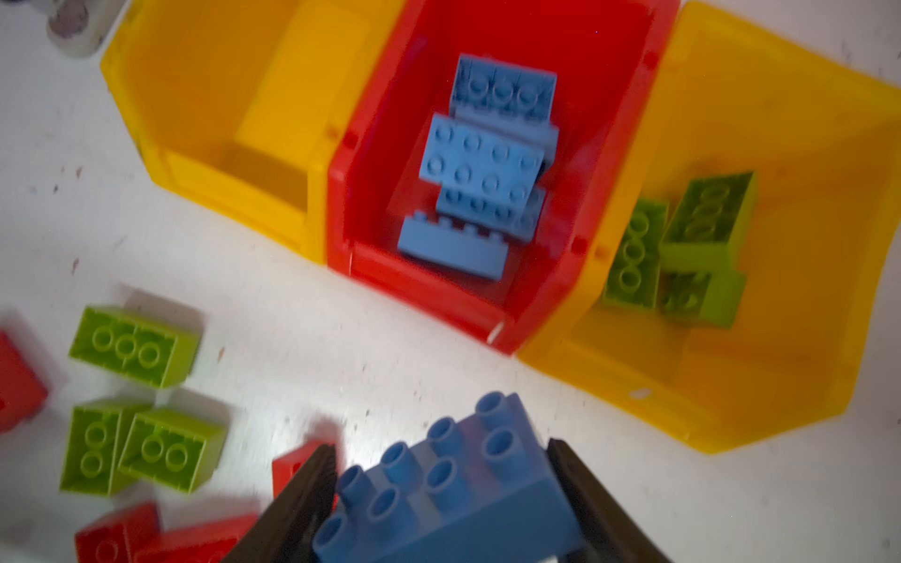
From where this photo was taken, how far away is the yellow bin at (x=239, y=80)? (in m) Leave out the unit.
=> 0.214
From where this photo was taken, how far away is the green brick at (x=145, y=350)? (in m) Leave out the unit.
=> 0.199
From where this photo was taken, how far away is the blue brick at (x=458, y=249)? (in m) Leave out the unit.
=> 0.183
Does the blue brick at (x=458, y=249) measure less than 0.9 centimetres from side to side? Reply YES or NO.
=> NO
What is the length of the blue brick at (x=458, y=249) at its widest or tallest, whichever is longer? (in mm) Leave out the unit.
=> 62
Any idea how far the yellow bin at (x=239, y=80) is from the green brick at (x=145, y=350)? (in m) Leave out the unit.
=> 0.176
